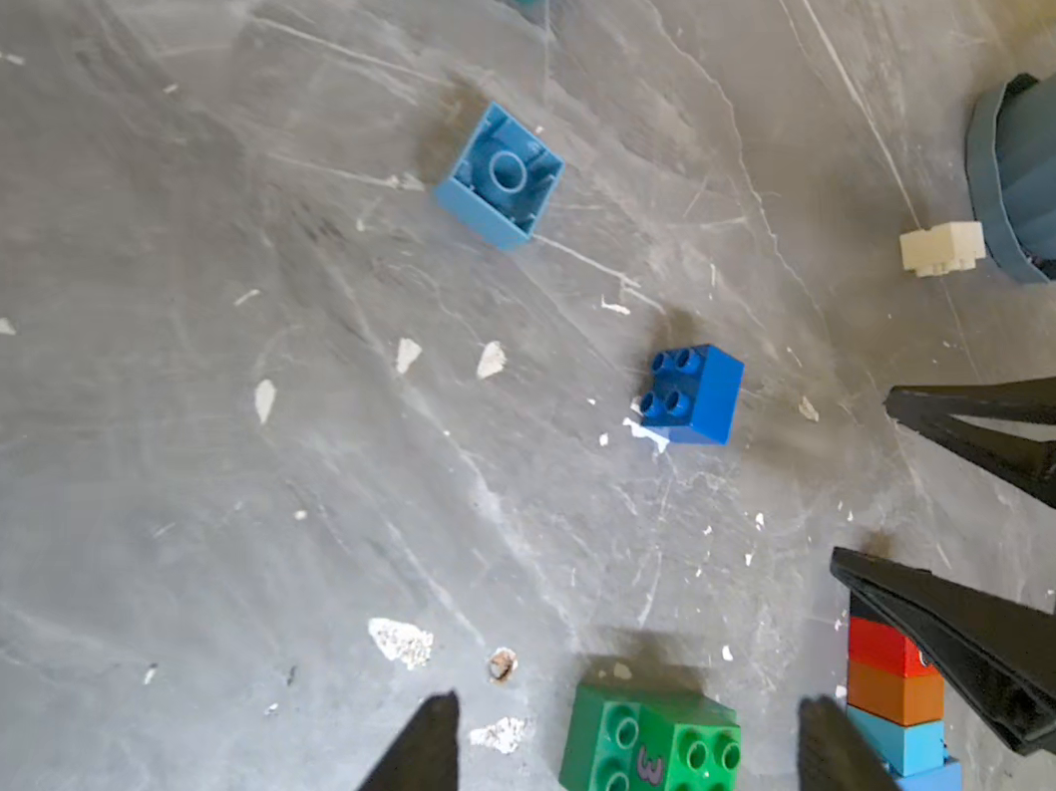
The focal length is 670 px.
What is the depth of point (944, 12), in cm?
43.7
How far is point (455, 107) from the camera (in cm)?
23.5
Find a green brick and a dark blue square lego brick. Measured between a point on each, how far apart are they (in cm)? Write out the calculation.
Green brick: at (596, 766), depth: about 22.4 cm
Dark blue square lego brick: at (689, 405), depth: about 24.8 cm
Offset across the image: about 11.7 cm
Depth offset = 24.8 - 22.4 = 2.4 cm
Straight-line distance = sqrt(offset across the image^2 + depth offset^2) = sqrt(11.7^2 + 2.4^2) = 11.9 cm
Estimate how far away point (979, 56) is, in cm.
45.9
